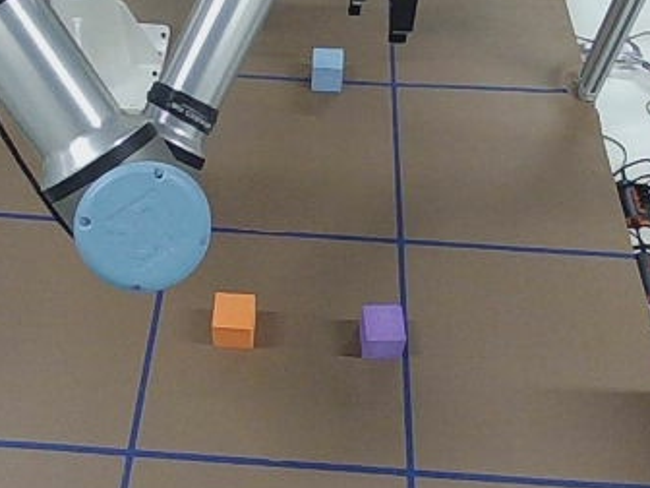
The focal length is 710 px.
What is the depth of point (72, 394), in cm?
106.7
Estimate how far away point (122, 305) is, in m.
1.157
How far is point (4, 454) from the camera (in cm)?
101.6
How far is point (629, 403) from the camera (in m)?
1.061
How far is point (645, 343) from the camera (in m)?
1.120
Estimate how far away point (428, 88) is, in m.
1.451
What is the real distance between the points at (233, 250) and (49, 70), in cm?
65.5
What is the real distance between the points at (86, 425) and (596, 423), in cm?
74.6
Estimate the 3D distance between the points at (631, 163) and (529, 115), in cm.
25.1
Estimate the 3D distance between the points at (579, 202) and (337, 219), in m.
0.437
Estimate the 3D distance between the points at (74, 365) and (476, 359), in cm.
61.9
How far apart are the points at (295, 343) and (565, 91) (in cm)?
79.2
